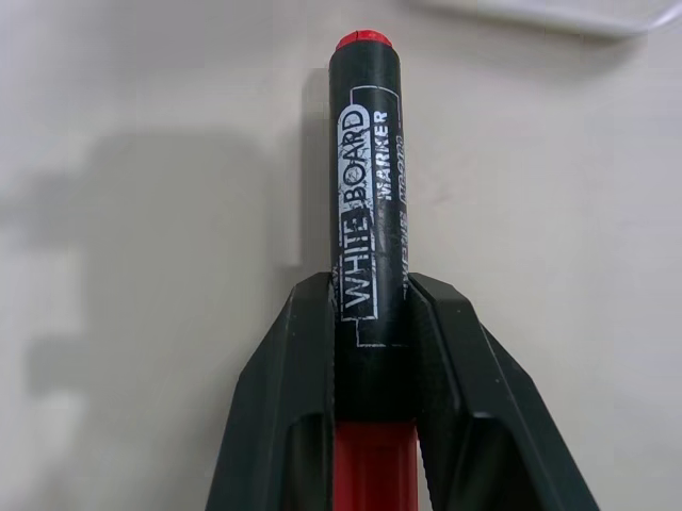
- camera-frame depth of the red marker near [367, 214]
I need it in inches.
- 3.5 inches
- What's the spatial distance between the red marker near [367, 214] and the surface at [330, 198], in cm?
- 1.2 centimetres
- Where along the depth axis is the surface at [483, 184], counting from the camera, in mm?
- 110 millimetres
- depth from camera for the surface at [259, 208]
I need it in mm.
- 112 millimetres
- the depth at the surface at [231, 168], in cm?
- 11.4 centimetres
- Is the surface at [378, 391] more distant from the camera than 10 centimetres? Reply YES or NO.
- NO
